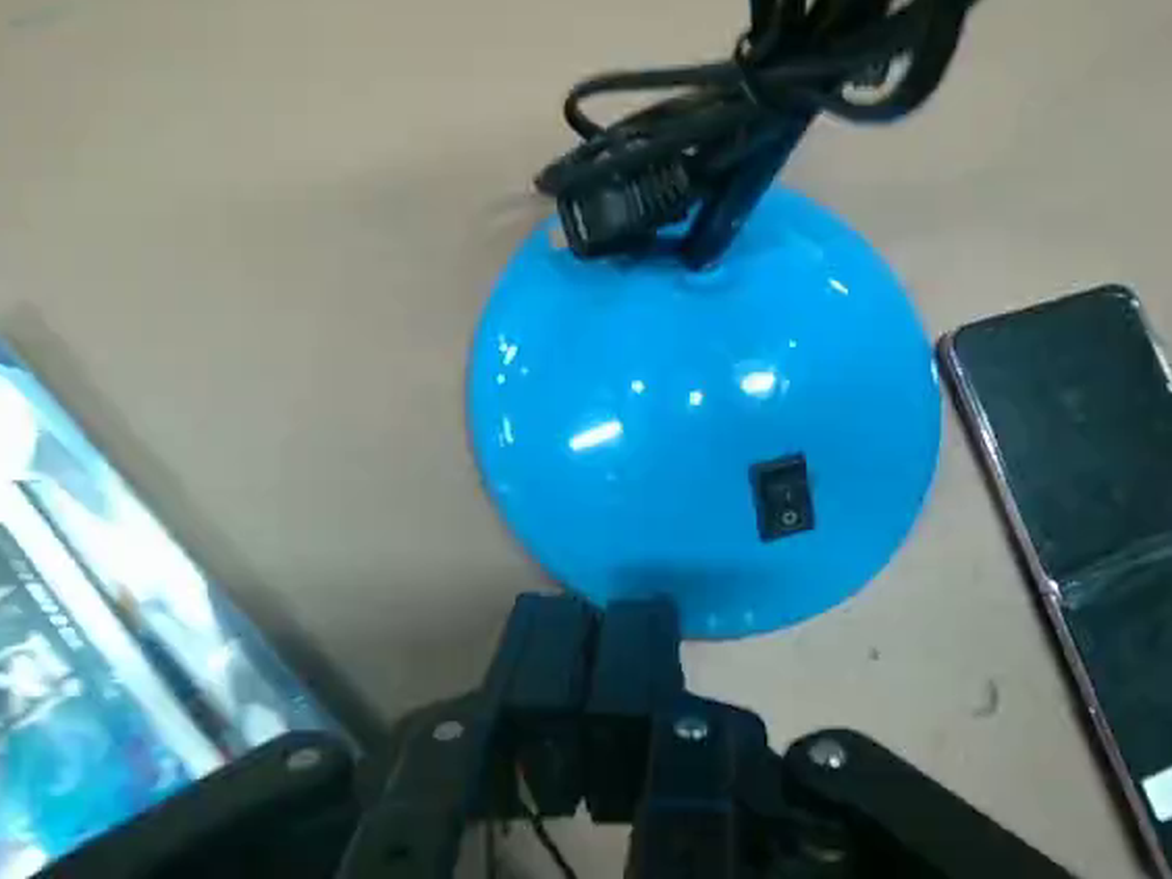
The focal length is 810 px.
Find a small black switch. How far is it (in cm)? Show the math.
Pixel: (784, 495)
Edge pixels: (775, 460), (789, 536)
Size in the image = √((789 − 775)² + (536 − 460)²) = 77 px
Real size ≈ 2.1 cm
Depth = focal length × real size / size in the image = 810 × 2.1 / 77 = 22.1 cm
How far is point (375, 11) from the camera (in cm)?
25.6
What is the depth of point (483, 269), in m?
0.240
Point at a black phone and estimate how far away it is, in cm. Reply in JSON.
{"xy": [1116, 505], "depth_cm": 24.7}
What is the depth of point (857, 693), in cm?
22.7
